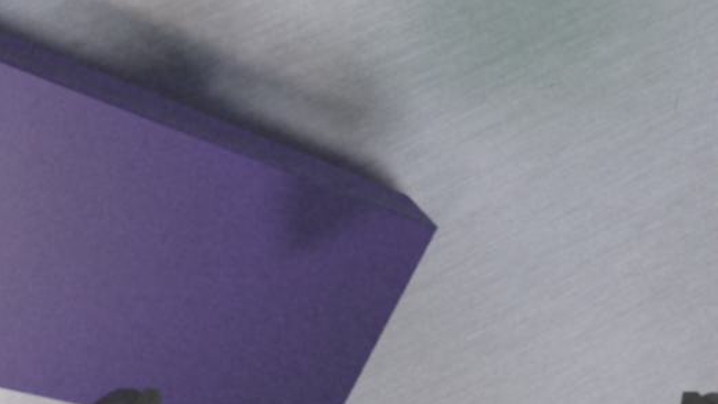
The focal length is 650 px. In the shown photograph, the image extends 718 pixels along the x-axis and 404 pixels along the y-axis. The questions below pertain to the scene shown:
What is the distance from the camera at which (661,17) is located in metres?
0.171

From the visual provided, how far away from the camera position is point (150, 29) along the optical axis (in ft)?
0.461

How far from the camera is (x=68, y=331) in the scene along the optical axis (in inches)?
5.31

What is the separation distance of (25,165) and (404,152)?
8.7 centimetres

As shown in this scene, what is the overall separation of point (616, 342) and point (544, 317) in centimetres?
3.0

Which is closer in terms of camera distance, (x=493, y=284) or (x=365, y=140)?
(x=365, y=140)

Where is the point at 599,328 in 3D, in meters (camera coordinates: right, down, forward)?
(0.075, 0.040, 0.204)

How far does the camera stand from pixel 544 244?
0.614ft

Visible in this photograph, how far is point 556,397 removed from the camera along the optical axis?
21.0cm

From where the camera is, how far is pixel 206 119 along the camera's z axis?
0.144m

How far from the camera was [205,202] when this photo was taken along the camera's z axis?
0.436 ft

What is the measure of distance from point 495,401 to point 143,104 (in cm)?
14.0

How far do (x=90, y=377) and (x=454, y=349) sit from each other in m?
0.101

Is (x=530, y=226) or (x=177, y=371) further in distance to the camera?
(x=530, y=226)

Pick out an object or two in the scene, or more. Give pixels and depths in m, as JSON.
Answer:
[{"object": "box", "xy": [137, 245], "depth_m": 0.132}]

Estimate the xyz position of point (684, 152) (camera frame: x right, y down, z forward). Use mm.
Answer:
(94, -14, 188)

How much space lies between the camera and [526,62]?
16.6cm
